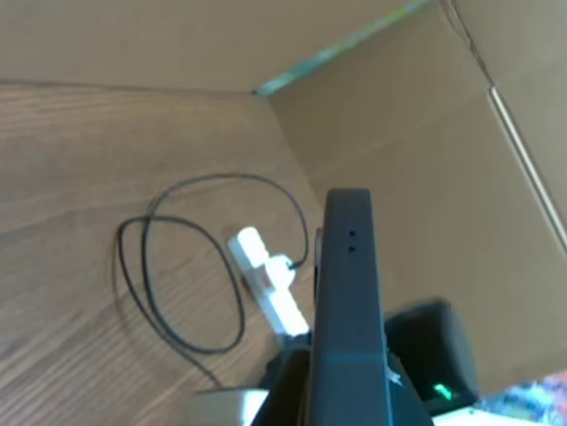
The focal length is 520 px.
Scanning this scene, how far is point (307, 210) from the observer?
1101mm

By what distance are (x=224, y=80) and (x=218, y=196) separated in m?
0.234

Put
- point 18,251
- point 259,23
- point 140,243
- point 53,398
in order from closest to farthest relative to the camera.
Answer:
point 53,398, point 18,251, point 140,243, point 259,23

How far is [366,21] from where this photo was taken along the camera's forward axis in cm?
98.1

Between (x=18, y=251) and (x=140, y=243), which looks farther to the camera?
(x=140, y=243)

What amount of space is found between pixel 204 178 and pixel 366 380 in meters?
0.771

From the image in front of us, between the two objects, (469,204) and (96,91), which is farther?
(469,204)

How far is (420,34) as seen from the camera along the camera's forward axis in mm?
1015

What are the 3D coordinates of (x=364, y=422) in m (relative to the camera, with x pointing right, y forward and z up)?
(0.011, 0.069, -0.028)

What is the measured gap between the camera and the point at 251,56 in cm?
88.5

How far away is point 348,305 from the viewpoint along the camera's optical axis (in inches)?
3.52

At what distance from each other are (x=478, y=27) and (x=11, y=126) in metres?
0.825

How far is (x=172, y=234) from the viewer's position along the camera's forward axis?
2.332 ft

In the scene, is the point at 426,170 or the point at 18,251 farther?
the point at 426,170

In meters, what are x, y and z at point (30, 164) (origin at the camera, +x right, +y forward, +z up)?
(-0.261, 0.574, 0.051)

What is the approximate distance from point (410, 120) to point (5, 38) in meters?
0.754

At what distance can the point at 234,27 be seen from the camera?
2.401 feet

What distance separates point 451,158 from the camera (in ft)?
3.399

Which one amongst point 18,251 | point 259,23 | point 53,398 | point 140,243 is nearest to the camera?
point 53,398

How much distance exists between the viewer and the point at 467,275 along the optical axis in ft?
3.499

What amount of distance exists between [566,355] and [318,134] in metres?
0.707

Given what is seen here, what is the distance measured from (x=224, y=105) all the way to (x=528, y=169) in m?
0.611

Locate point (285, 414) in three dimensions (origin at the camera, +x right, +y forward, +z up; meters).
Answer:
(0.000, 0.070, -0.027)
